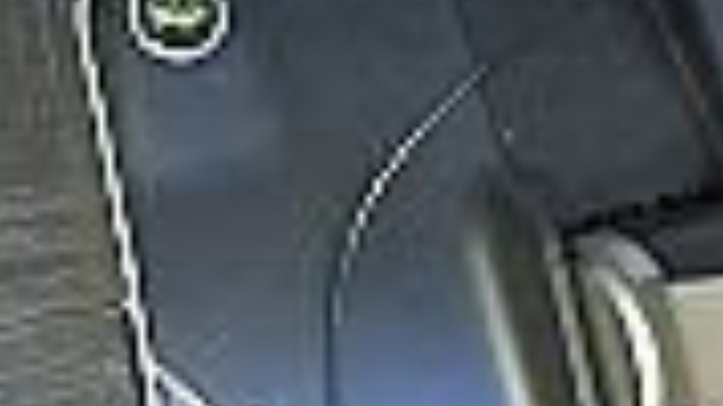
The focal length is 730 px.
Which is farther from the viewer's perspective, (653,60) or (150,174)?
(653,60)

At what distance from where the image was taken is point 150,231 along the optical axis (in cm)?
41.3

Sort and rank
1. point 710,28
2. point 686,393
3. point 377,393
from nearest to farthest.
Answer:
point 686,393 < point 377,393 < point 710,28

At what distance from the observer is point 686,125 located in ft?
1.717

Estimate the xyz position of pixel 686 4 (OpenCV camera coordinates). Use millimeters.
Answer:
(245, -151, 526)

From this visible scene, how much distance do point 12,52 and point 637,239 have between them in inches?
22.38

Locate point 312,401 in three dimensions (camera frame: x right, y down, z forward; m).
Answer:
(-0.026, 0.109, 0.405)

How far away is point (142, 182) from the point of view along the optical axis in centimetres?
41.7

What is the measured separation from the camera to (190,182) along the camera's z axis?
42.1cm

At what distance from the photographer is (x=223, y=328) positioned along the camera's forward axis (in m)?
0.407

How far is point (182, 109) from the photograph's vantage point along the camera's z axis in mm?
429

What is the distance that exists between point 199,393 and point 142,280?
2.68 inches

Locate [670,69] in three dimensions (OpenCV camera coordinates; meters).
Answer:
(0.237, -0.103, 0.536)

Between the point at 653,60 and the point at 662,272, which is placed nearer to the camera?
the point at 662,272

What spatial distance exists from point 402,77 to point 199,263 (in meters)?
0.168

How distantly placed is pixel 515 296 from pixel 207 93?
0.215 meters

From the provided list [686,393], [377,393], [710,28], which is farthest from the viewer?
[710,28]

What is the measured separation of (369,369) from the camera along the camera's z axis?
1.353 feet

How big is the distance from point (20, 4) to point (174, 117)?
35.4cm

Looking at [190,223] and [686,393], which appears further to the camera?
[190,223]

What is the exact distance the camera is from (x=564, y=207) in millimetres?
482

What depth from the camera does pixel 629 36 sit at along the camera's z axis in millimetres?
539

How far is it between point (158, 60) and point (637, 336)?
0.305 m
